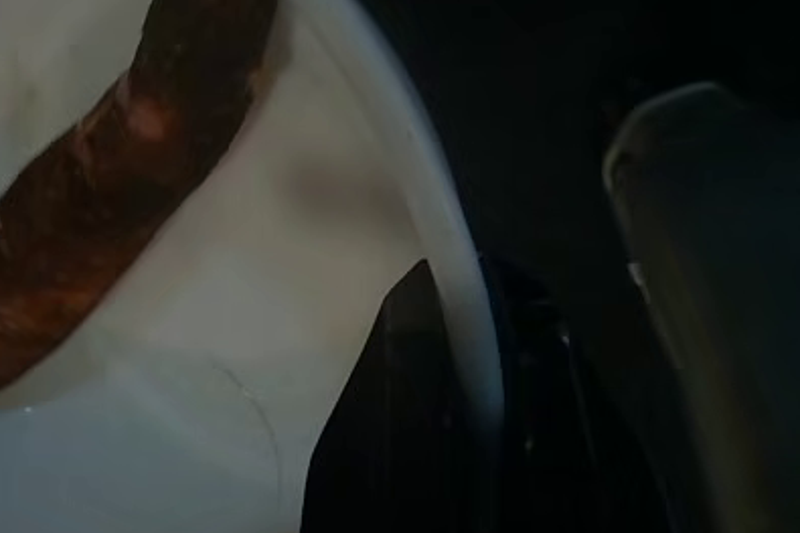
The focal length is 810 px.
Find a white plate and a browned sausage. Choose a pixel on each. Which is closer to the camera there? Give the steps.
White plate: pixel (61, 390), depth ≈ 15.5 cm
Browned sausage: pixel (96, 197), depth ≈ 12.7 cm
Comparison: 12.7 < 15.5
Closer to the camera: browned sausage
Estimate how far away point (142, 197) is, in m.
0.126
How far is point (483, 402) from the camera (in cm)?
7.6
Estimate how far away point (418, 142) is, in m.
0.081
